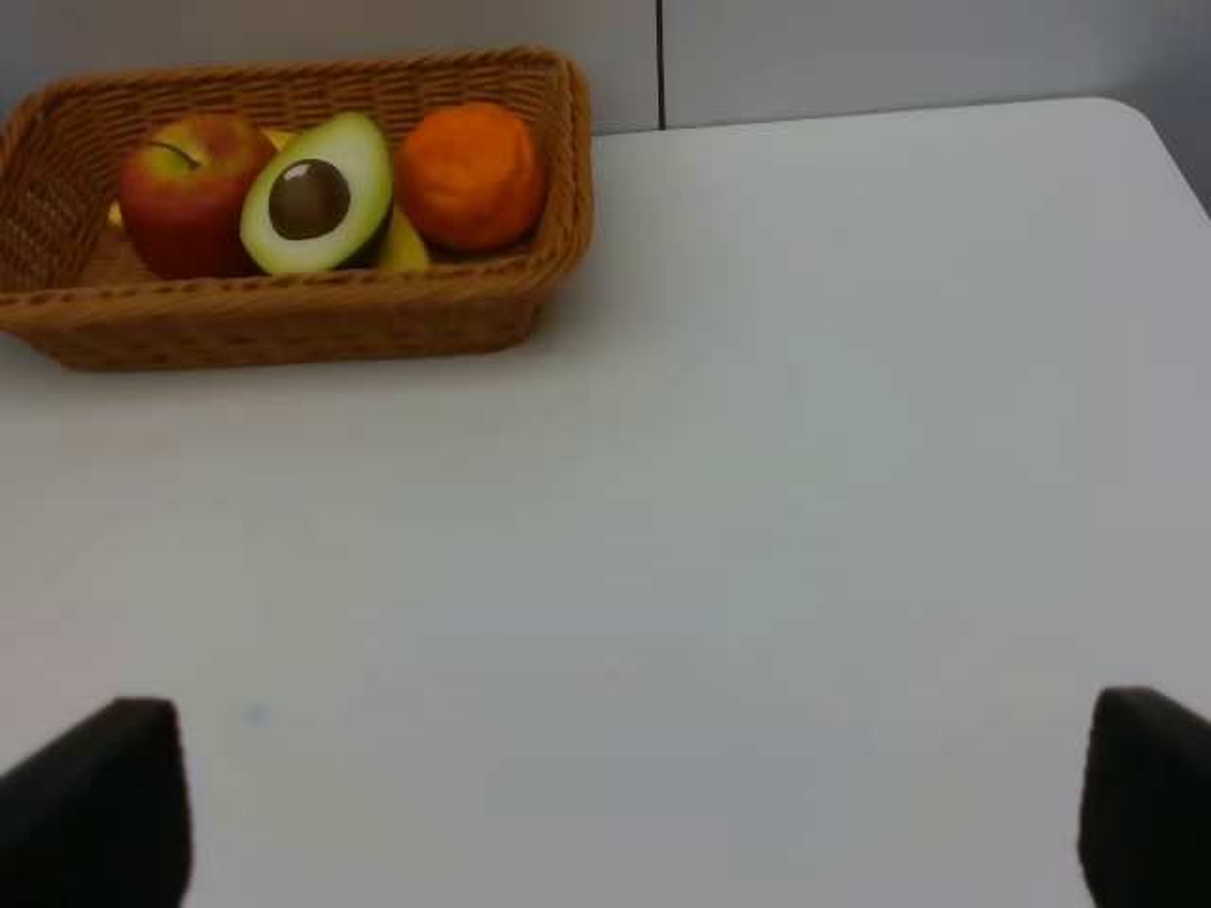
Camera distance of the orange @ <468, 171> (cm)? 55.4 cm
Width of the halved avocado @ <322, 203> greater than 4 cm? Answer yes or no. yes
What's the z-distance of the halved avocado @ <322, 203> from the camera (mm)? 510 mm
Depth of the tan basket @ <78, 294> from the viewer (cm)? 49.9 cm
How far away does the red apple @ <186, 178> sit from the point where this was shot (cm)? 53.0 cm
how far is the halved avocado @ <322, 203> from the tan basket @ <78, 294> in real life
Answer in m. 0.110 m
